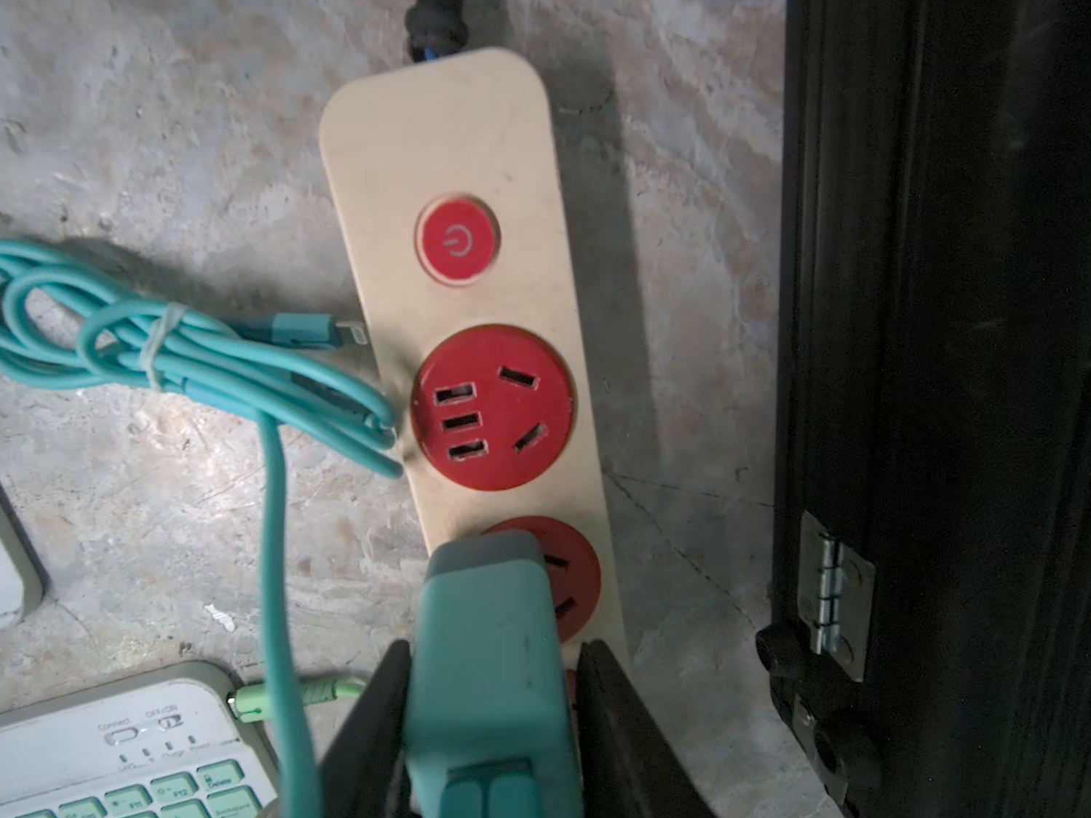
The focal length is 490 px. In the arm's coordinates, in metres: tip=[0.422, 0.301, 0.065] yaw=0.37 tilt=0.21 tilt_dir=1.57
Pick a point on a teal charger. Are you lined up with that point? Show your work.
Teal charger: pixel (488, 731)
Spot straight below the gripper: (487, 671)
Gap right in the image ≈ -0.002 m
Gap up in the image ≈ 0.007 m (measured parallel to the ground, though from here the point appears below the landing spot)
Image right, in the arm's axes = (cos(yaw), sin(yaw)) = (cos(0.37), sin(0.37)) = (0.932, 0.362)
Image up, in the arm's axes = (-sin(yaw), cos(yaw)) = (-0.362, 0.932)
Move = gap right × image right + gap up × image up = -0.002 × (0.932, 0.362) + 0.007 × (-0.362, 0.932) = (-0.004, 0.006) m
Target = tip + move = (0.422, 0.301) + (-0.004, 0.006) = (0.418, 0.307) m
Distance to move = √((-0.004)² + 0.006²) = 0.007 m
Lined up (within 0.02 m)? 0.007 < 0.02, so yes
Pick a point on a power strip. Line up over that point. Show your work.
Power strip: pixel (435, 134)
Spot straight below the gripper: (487, 671)
Gap right in the image ≈ -0.008 m
Gap up in the image ≈ 0.094 m
Image right, in the arm's axes = (cos(yaw), sin(yaw)) = (cos(0.37), sin(0.37)) = (0.932, 0.362)
Image up, in the arm's axes = (-sin(yaw), cos(yaw)) = (-0.362, 0.932)
Move = gap right × image right + gap up × image up = -0.008 × (0.932, 0.362) + 0.094 × (-0.362, 0.932) = (-0.041, 0.085) m
Target = tip + move = (0.422, 0.301) + (-0.041, 0.085) = (0.381, 0.386) m
Distance to move = √((-0.041)² + 0.085²) = 0.094 m
Lined up to begin with (within 0.02 m)? 0.094 ≥ 0.02, so no
